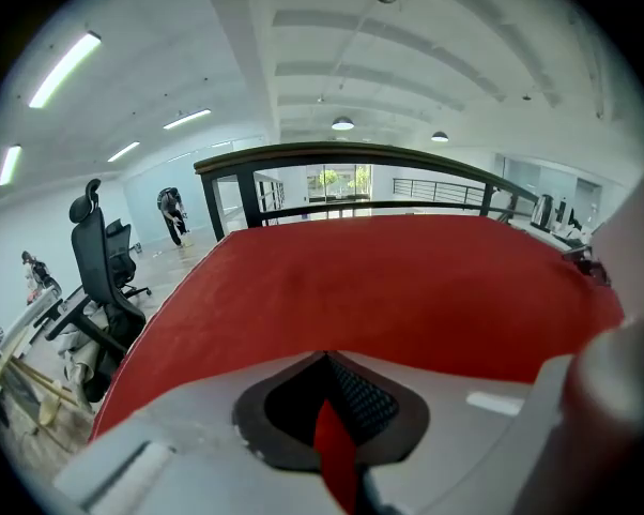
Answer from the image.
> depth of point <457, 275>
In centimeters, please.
Approximately 21cm
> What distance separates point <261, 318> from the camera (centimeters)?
Approximately 16cm
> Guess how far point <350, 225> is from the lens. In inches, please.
Approximately 18in
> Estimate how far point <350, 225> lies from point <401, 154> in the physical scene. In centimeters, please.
Approximately 44cm
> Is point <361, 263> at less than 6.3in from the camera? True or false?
False
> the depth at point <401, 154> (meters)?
Approximately 0.58m
